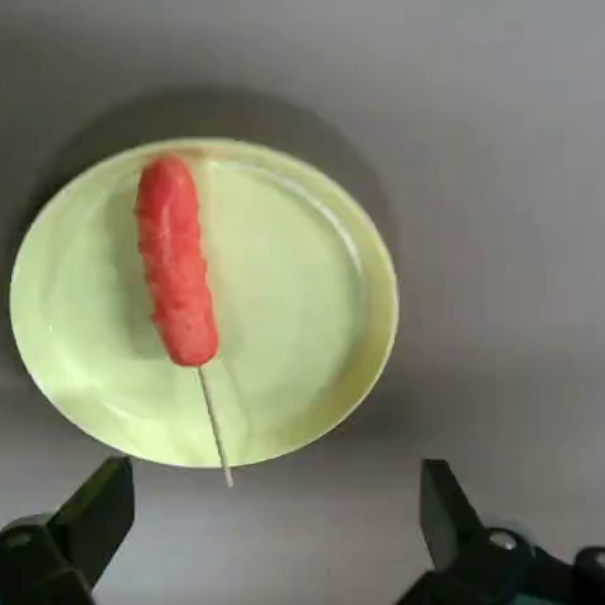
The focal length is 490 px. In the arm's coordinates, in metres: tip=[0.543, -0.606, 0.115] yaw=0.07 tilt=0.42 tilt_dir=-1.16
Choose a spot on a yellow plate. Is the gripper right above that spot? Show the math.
Yellow plate: at (290, 303)
Where the gripper would land: (260, 296)
Gap right in the picture ~ 0.016 m
Gap up in the picture ~ -0.005 m
Picture right, in the arm's axes = (cos(yaw), sin(yaw)) = (cos(0.07), sin(0.07)) = (0.998, 0.070)
Picture up, in the arm's axes = (-sin(yaw), cos(yaw)) = (-0.070, 0.998)
Move = gap right * picture right + gap up * picture up = 0.016 * (0.998, 0.070) + (-0.005) * (-0.070, 0.998) = (0.016, -0.004) m
Goal = tip + move = (0.543, -0.606) + (0.016, -0.004) = (0.559, -0.610) m
Length of the move = sqrt(0.016**2 + (-0.004)**2) = 0.016 m
Lined up (within 0.02 m)? 0.016 < 0.02, so yes
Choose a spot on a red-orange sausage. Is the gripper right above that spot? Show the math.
Red-orange sausage: at (177, 260)
Where the gripper would land: (260, 296)
Gap right in the picture ~ -0.035 m
Gap up in the picture ~ 0.036 m
Picture right, in the arm's axes = (cos(yaw), sin(yaw)) = (cos(0.07), sin(0.07)) = (0.998, 0.070)
Picture up, in the arm's axes = (-sin(yaw), cos(yaw)) = (-0.070, 0.998)
Move = gap right * picture right + gap up * picture up = -0.035 * (0.998, 0.070) + 0.036 * (-0.070, 0.998) = (-0.037, 0.033) m
Goal = tip + move = (0.543, -0.606) + (-0.037, 0.033) = (0.506, -0.573) m
Length of the move = sqrt((-0.037)**2 + 0.033**2) = 0.050 m
Lined up (within 0.02 m)? 0.050 >= 0.02, so no
